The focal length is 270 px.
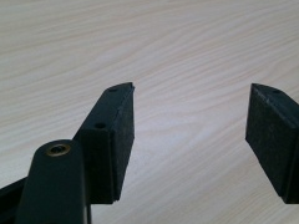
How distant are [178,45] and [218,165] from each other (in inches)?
6.17

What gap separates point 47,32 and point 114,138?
0.270 meters

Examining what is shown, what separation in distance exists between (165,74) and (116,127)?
0.214m

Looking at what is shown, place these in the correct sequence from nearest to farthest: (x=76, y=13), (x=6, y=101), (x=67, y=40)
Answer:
(x=6, y=101)
(x=67, y=40)
(x=76, y=13)

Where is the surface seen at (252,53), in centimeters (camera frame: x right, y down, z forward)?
(12.8, -7.2, 32.6)

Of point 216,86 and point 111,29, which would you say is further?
point 111,29

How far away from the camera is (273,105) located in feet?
0.289

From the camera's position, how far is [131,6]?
0.358 m

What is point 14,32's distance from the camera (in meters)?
0.306

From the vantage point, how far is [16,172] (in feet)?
0.702

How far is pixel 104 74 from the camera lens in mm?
282

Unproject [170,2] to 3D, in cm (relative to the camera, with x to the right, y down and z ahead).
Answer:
(2.9, -15.3, 37.4)

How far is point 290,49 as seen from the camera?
34.1 cm

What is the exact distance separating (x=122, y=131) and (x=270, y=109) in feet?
0.167

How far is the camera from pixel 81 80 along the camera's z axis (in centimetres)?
27.4

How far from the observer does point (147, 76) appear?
286mm

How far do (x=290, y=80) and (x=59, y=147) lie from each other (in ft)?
0.988

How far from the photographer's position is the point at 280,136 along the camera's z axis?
82 millimetres

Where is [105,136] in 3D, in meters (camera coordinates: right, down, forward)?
(-0.012, 0.007, 0.079)

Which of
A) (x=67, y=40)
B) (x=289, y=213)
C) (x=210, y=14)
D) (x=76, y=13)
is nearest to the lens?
(x=289, y=213)

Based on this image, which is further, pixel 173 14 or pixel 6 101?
pixel 173 14

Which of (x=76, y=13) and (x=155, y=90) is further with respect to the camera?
(x=76, y=13)

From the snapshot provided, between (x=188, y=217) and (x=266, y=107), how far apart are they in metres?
0.138
